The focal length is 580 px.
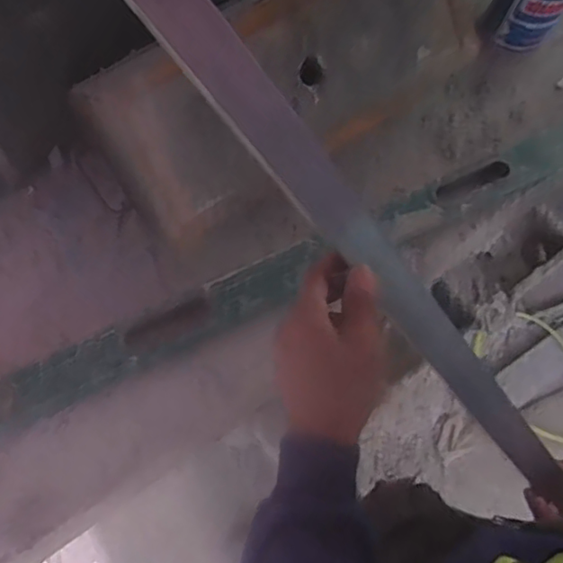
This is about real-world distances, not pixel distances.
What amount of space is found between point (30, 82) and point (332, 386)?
49.0 centimetres

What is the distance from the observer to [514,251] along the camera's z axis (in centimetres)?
125.8

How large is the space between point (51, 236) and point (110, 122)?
0.246 metres

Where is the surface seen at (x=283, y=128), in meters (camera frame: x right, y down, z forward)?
(0.001, -0.105, 0.390)

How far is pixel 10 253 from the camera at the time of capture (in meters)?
0.758

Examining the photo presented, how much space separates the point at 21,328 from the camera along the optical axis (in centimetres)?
72.8

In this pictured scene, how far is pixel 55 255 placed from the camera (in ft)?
2.496

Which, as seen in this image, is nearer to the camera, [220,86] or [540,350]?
[220,86]

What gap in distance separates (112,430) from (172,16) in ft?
1.724

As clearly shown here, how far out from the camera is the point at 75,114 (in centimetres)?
68.2

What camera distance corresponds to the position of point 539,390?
4.913 ft

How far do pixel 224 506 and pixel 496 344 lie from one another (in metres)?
0.770

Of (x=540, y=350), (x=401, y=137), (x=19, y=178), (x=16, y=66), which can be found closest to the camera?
(x=16, y=66)

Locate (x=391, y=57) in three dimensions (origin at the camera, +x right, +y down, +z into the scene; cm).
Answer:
(14.2, -29.0, 73.4)

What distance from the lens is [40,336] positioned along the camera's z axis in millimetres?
724

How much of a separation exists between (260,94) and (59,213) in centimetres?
49.9

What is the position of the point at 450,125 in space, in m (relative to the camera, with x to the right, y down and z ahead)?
(0.249, -0.233, 0.862)

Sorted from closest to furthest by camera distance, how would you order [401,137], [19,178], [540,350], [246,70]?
1. [246,70]
2. [19,178]
3. [401,137]
4. [540,350]

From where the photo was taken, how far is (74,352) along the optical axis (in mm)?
689

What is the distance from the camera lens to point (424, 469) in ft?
4.688

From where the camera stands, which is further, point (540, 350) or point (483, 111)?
point (540, 350)

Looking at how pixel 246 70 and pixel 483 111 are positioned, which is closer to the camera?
pixel 246 70

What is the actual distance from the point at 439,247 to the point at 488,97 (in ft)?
0.836
